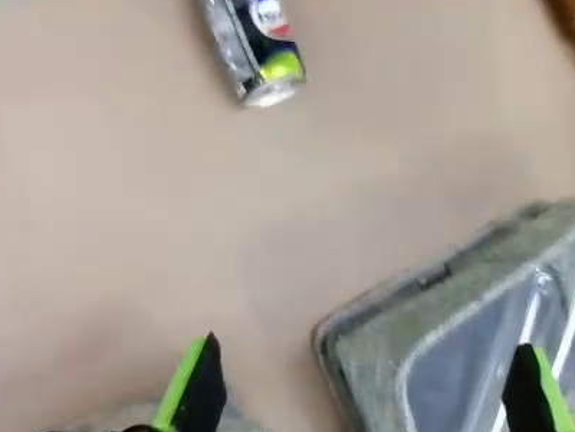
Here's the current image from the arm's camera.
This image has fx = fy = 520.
Q: Is the spot at column 364, row 388 nearer to the point the photo was taken from than the spot at column 324, row 327?
A: yes
Q: Is the spot at column 92, row 20 nearer to the point the photo was taken from than the spot at column 375, row 354?
A: no
Q: Would you say the spot at column 503, row 327 sits under 30 centimetres away from the camera?
A: no
Q: How far from the camera would you say the spot at column 360, row 231 is? Roughly is fine. Answer in a sentence.
A: The z-distance from the camera to the spot at column 360, row 231 is 44 centimetres.
